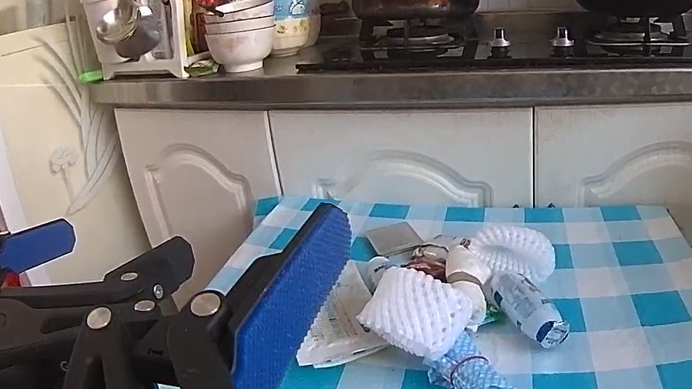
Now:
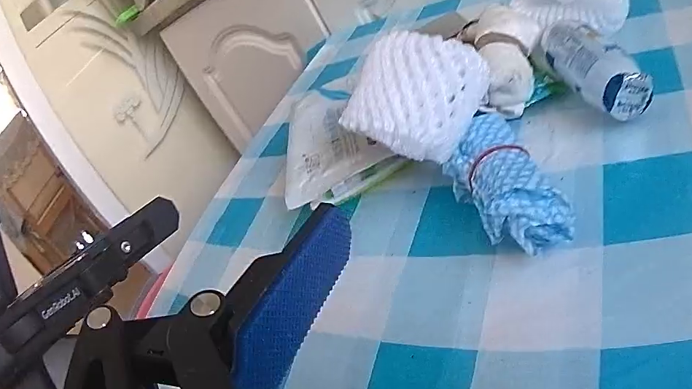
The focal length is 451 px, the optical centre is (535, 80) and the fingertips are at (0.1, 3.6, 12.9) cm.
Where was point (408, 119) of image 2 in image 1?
[424, 332]
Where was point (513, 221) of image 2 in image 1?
out of view
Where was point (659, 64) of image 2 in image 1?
[569, 310]
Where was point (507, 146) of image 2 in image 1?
[478, 356]
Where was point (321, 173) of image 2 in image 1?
[326, 344]
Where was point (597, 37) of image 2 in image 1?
[536, 291]
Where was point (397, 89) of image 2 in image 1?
[417, 312]
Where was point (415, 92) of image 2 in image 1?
[430, 317]
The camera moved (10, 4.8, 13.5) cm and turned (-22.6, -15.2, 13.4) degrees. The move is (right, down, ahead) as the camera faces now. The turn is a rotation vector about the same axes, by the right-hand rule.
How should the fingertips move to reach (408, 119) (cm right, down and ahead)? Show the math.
In image 1: (424, 332)
Lens distortion: significant, but it mostly cancels in the depth
With the camera's turn undone = (424, 332) rotated by (22.6, 15.2, -13.4) degrees = (586, 133)
Disparity in x = 586 − 408 = 178 px
Pixels from centre = 586 − 535 = 51 px
Depth = (focal length × move right − pixels from centre × move ahead) / disparity = (451 × 10 − 51 × 13.5) / 178 = (4510 − 688.5) / 178 = 3821.5 / 178 = 21.5 cm
Right of the camera ≈ -6.2 cm
Down from the camera ≈ 1.9 cm
From the fingertips = (right, down, depth) − fingertips = (-6.2, 1.9, 21.5) − (0.1, 3.6, 12.9) = (-6.3, -1.7, 8.6) cm
Between the fingers? no
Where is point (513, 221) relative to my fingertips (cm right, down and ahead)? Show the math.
In image 1: out of view, so can't triangulate
Estimated depth ≈ 20.3 cm
Right of the camera ≈ -1.0 cm
Down from the camera ≈ 6.6 cm
From the fingertips = (right, down, depth) − fingertips = (-1.0, 6.6, 20.3) − (0.1, 3.6, 12.9) = (-1.1, 3.0, 7.4) cm
Between the fingers? no
